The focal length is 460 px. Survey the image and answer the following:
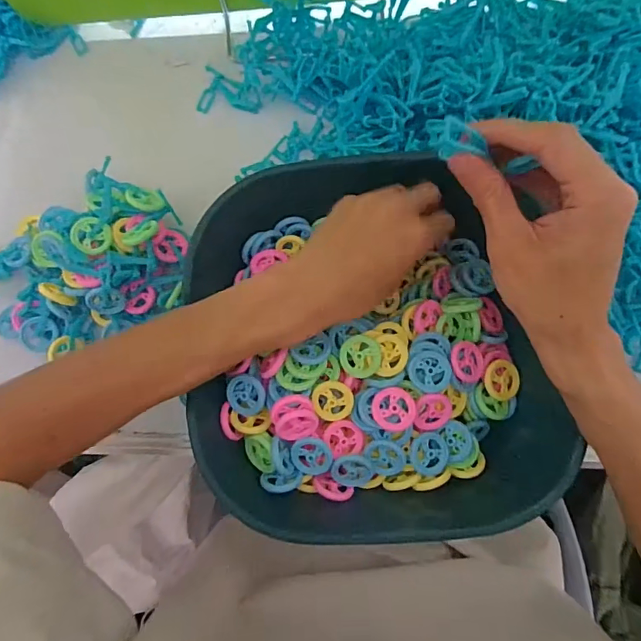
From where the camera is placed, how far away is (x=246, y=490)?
1.058 feet

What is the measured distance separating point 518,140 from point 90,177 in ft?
1.071

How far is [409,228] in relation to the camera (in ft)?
0.941

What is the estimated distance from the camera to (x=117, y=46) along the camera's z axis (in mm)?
444

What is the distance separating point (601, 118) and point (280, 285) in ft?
0.920

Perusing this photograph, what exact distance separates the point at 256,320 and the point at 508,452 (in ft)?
0.672

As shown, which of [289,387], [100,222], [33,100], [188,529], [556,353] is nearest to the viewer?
[556,353]

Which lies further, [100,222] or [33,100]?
[33,100]

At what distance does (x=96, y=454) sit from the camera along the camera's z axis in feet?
1.319

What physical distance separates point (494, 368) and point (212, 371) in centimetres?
20.1

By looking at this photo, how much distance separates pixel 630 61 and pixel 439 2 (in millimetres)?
166

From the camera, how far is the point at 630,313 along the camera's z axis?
360mm

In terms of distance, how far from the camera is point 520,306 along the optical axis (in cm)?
24.6

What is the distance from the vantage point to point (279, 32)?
410 mm

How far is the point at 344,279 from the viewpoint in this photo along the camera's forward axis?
28.4 centimetres

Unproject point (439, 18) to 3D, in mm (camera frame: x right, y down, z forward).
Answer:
(102, -258, 391)

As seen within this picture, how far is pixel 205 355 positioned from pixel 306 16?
1.089 ft

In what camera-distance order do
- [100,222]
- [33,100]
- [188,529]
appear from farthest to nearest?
[188,529] > [33,100] > [100,222]

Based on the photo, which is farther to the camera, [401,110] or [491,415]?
[401,110]

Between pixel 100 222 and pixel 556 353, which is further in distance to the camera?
pixel 100 222

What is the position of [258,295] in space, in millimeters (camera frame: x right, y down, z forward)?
(-39, -16, 285)

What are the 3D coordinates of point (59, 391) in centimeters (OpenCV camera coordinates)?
(-15.5, 4.2, 27.2)

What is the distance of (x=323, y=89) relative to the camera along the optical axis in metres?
0.402
